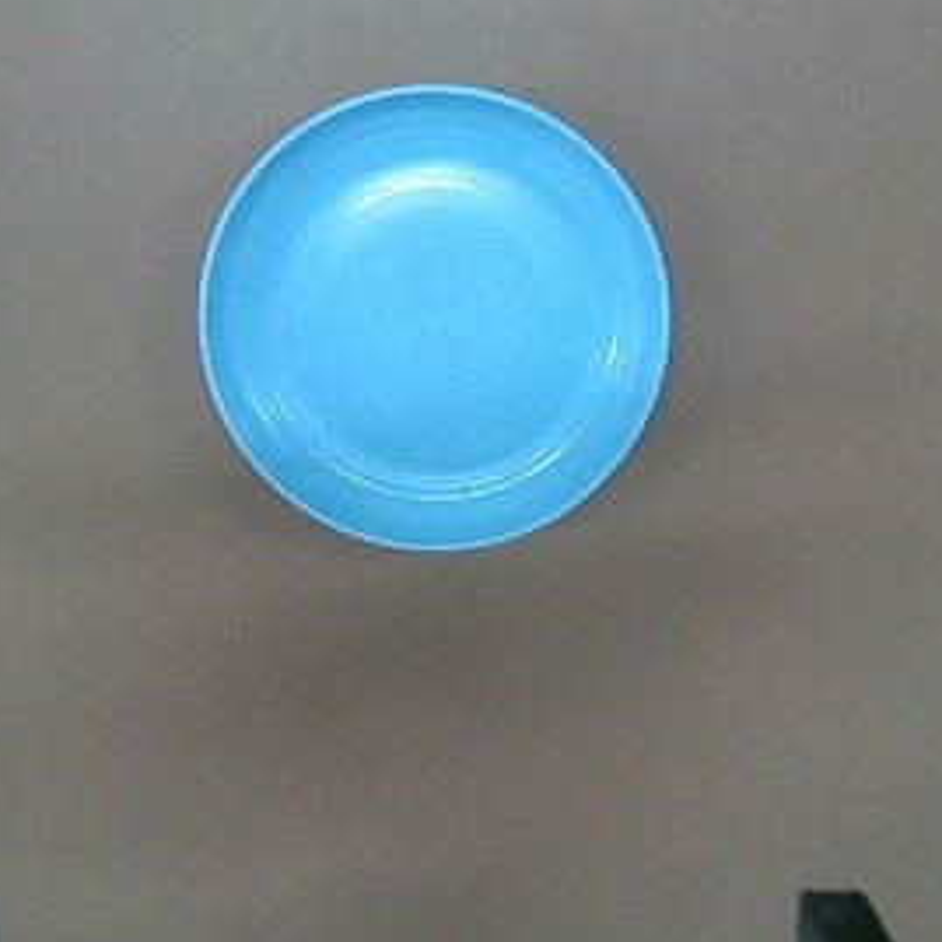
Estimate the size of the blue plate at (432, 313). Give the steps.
Real size ≈ 19.6 cm
Edges: (201, 316), (667, 316)
Apparent size = 667 − 201 = 466 px
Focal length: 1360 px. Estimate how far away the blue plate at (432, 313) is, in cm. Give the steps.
Distance from the camera = focal length × real size / apparent size = 1360 × 19.6 / 466 = 57.2 cm
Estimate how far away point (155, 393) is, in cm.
59.7
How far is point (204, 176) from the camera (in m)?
0.579
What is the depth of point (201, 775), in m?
0.634
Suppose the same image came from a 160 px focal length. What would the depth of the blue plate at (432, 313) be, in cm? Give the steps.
Distance from the camera = focal length × real size / apparent size = 160 × 19.6 / 466 = 6.7 cm
